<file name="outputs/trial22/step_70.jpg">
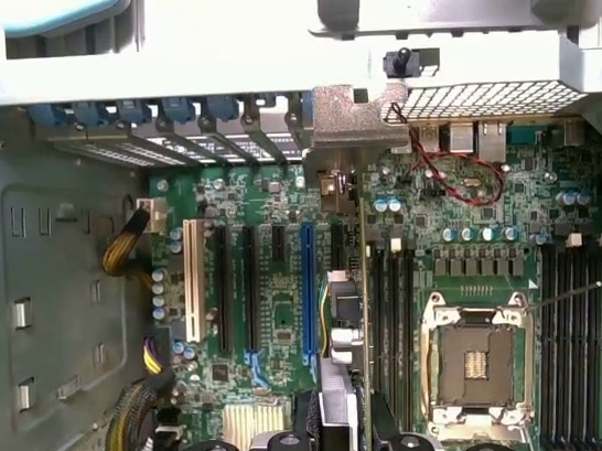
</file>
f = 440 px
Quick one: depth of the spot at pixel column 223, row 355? 315 millimetres
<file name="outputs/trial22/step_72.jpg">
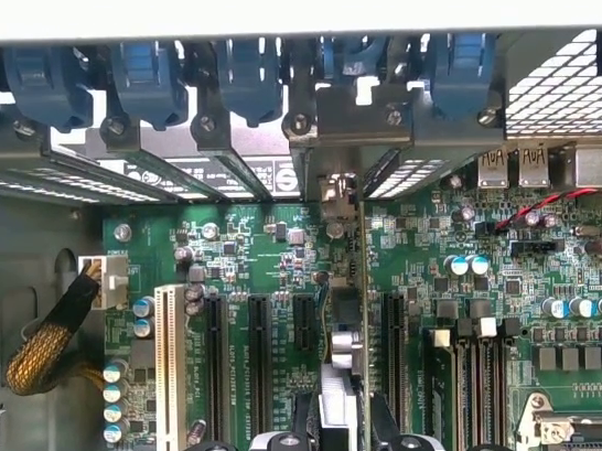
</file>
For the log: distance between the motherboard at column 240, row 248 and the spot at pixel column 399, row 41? 134 millimetres
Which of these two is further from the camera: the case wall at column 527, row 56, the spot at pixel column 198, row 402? the spot at pixel column 198, row 402
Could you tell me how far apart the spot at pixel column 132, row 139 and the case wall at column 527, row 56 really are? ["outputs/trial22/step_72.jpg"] 91 millimetres
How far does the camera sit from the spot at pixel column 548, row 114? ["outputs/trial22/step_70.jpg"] 259 millimetres
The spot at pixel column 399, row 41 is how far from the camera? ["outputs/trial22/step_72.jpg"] 91 millimetres
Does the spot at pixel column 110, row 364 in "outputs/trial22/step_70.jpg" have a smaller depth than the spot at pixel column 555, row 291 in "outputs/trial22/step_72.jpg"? no
